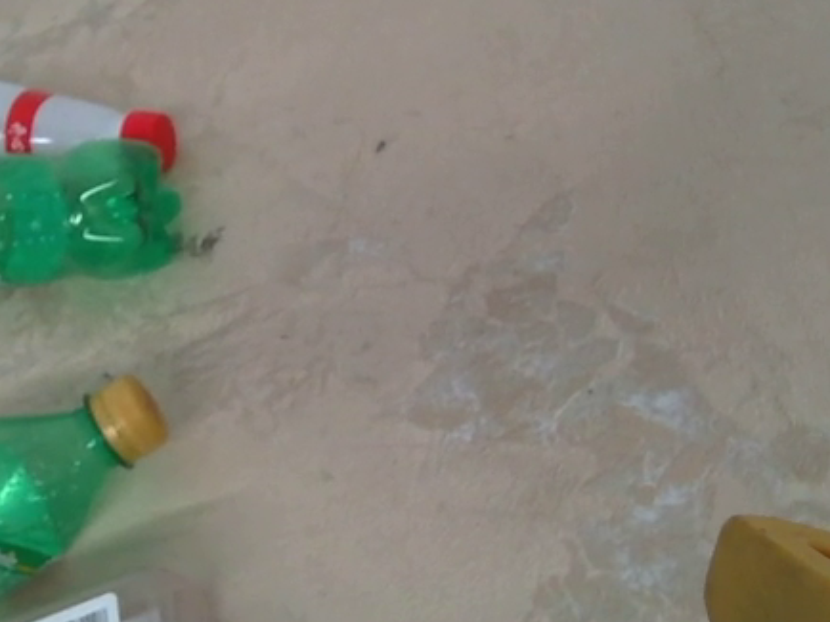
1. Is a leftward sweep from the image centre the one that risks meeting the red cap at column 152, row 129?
Yes
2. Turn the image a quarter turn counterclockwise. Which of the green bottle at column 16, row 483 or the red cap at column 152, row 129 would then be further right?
The green bottle
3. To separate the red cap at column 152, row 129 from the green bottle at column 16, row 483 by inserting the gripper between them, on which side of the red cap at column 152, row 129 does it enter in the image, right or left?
Left
